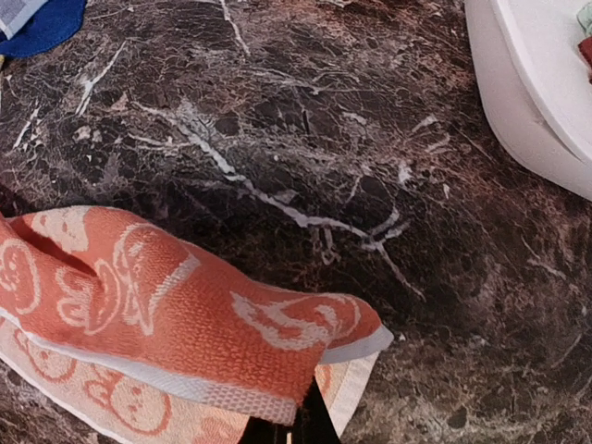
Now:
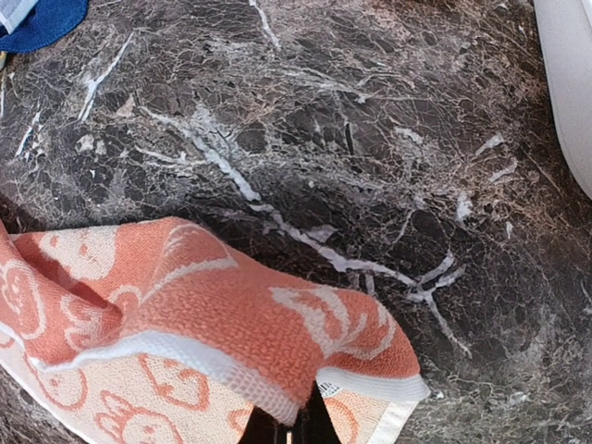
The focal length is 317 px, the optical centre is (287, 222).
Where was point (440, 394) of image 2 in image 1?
[402, 336]
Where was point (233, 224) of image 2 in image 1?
[212, 192]
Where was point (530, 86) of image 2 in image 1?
[460, 77]
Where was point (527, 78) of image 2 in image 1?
[458, 70]
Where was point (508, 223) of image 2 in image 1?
[445, 185]
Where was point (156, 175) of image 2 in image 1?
[147, 156]
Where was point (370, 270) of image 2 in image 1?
[328, 225]
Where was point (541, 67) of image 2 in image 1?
[470, 61]
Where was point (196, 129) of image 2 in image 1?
[181, 119]
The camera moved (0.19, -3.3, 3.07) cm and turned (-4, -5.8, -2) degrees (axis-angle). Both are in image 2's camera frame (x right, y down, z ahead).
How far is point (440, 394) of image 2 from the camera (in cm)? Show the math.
Same point in image 1: (402, 336)
Lens distortion: too large to triangulate
Estimated depth: about 13.9 cm
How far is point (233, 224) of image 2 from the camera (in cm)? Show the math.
Same point in image 1: (212, 192)
Lens distortion: small
Corrected for the turn = (212, 192) rotated by (4, 5.8, 2) degrees = (246, 168)
Shift in y = 168 - 224 = -56 px
Pixels from centre = 168 - 222 = -54 px
Depth = (focal length * move down - pixels from centre * move ahead) / shift = (317 * (-3.3) - (-54) * 3.07) / (-56) = (-1046.1 - (-165.78)) / (-56) = -880.32 / (-56) = 15.7 cm
